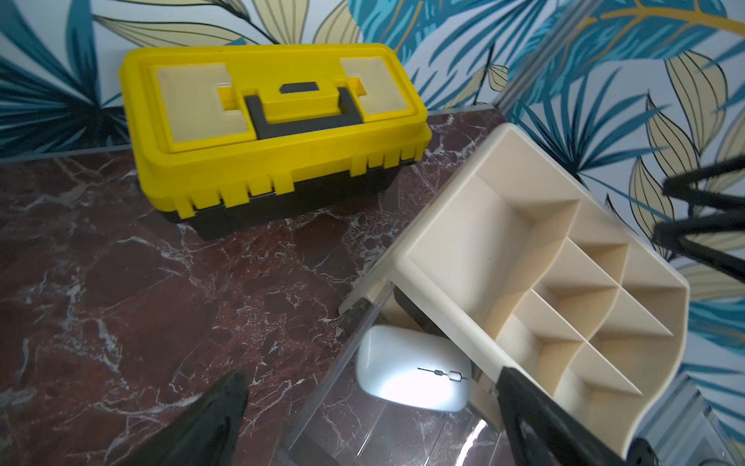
The silver-grey mouse is located 6 in from the end effector's fingertips.
Relative to my fingers, the beige organiser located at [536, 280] is on my right.
Along where the gripper points, the separation between its tips and the beige organiser is 4 in.
